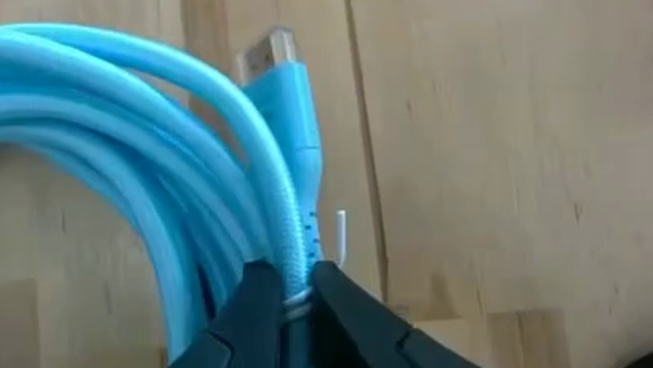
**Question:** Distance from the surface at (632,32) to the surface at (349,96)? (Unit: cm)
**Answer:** 7.5 cm

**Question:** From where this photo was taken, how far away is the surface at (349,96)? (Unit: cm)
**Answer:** 13.7 cm

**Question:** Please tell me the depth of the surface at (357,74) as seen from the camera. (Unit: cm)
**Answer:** 13.9 cm

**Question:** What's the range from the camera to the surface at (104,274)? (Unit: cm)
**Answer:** 12.4 cm

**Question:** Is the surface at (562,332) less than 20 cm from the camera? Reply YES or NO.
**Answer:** YES

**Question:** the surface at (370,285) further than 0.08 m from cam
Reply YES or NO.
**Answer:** YES

